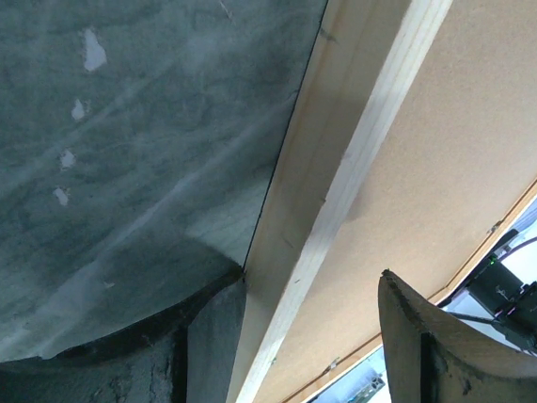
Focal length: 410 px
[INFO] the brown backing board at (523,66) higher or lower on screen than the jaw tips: Higher.
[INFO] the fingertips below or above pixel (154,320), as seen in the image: Above.
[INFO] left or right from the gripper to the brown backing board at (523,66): Right.
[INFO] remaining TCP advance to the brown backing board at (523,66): 3 in.
